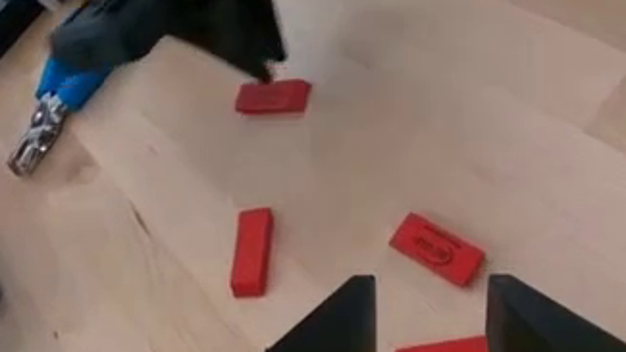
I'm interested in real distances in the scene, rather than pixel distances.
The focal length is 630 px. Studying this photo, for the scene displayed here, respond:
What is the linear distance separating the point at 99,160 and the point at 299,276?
206 mm

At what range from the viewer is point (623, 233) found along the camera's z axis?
0.862 ft

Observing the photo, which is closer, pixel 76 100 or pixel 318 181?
pixel 318 181

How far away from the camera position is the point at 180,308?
37.1cm

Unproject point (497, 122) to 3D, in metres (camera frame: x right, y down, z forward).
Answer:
(0.096, -0.028, 0.319)

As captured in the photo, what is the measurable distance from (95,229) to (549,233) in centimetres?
30.1

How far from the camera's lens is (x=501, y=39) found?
341 mm

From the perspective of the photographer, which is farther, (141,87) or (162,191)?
(141,87)

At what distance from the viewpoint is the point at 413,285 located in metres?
0.303

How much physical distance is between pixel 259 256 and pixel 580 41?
0.206m

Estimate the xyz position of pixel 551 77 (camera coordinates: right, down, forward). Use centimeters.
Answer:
(12.3, -5.1, 31.4)

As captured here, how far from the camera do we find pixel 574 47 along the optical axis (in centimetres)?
31.5

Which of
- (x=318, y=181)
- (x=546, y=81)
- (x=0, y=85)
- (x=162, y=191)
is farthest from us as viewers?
(x=0, y=85)

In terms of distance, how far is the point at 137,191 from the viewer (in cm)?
43.4

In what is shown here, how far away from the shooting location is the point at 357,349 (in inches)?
3.04

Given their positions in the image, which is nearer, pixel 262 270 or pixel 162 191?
pixel 262 270

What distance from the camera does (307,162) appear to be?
1.218 ft

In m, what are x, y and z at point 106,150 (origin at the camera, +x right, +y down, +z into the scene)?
(-0.147, -0.018, 0.471)

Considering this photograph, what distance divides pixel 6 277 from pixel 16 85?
191 millimetres

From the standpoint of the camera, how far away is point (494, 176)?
306mm

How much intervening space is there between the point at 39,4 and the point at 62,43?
351 mm

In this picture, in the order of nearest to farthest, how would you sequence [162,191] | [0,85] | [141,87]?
1. [162,191]
2. [141,87]
3. [0,85]

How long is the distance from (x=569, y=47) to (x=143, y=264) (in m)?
0.281
